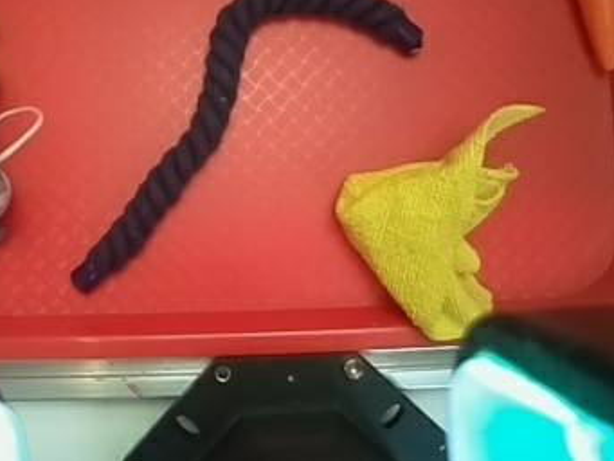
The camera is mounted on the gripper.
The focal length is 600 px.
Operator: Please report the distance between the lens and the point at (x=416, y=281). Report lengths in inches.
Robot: 10.8in
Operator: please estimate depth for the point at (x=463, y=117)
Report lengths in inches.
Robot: 11.7in
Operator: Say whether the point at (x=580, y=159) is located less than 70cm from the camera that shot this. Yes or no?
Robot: yes
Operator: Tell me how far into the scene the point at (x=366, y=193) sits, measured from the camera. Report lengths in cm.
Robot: 27.6cm
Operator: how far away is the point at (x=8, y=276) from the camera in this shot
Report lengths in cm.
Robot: 27.0cm
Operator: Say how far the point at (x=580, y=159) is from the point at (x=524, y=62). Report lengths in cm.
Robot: 5.6cm
